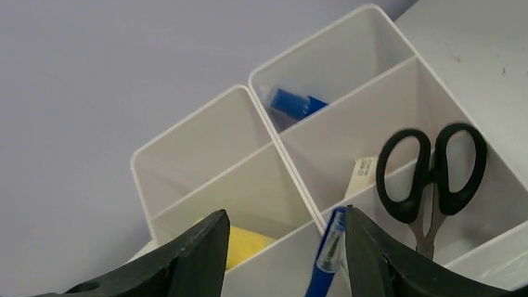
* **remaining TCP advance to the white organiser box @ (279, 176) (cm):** 6
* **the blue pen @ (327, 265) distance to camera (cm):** 18
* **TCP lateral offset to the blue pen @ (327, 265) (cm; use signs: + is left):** -2
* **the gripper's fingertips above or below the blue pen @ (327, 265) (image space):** above
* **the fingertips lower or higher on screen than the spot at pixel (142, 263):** higher
